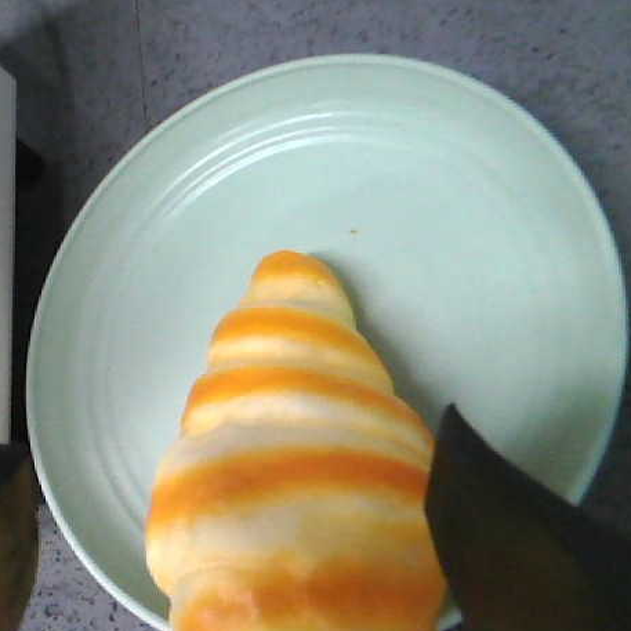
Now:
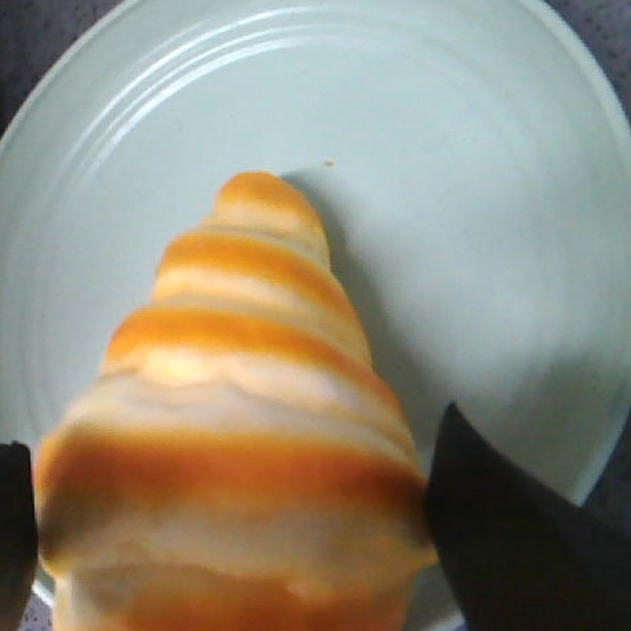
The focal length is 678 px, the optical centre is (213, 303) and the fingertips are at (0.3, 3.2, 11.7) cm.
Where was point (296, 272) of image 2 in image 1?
[324, 331]
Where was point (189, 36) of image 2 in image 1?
[232, 136]
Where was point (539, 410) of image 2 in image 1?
[543, 430]
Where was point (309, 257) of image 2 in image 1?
[335, 318]
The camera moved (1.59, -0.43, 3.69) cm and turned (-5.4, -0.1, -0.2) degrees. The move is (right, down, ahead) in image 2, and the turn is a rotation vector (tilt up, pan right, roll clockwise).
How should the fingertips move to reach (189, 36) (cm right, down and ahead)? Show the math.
Same point in image 1: (232, 136)
Lens distortion: small
Without the rotation = (232, 136) rotated by (5.4, 0.1, 0.2) degrees = (234, 66)
Shift in x = 234 - 189 = 45 px
Pixels from centre = 234 - 213 = 21 px
Depth = (focal length * move right - pixels from centre * move ahead) / shift = (678 * 1.59 - 21 * 3.69) / 45 = (1078.02 - 77.49) / 45 = 1000.53 / 45 = 22.2 cm
Right of the camera = (x - centre x) * depth / focal length = (189 - 213) * 22.2 / 678 = -0.8 cm
Down from the camera = (y - centre y) * depth / focal length = (36 - 303) * 22.2 / 678 = -8.7 cm
From the fingertips = (right, down, depth) - fingertips = (-0.8, -8.7, 22.2) - (0.3, 3.2, 11.7) = (-1.1, -11.9, 10.5) cm
Between the fingers? no
